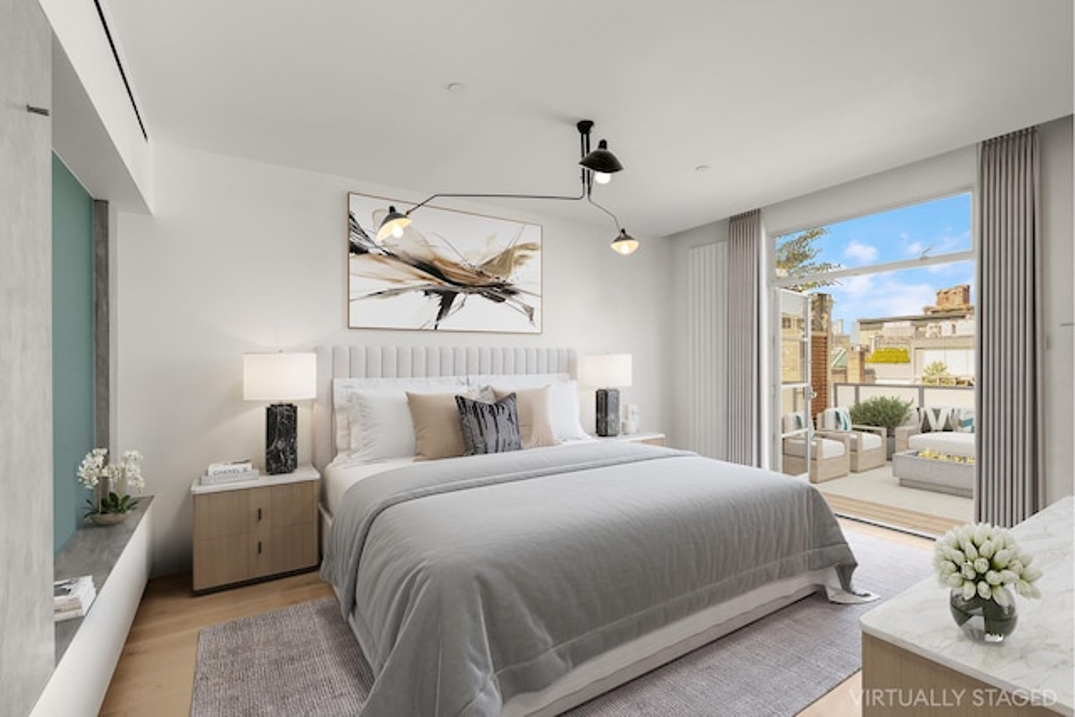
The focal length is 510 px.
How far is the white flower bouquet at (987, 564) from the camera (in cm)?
115.2
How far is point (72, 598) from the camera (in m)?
1.642
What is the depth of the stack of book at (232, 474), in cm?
292.8
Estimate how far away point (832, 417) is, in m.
5.920
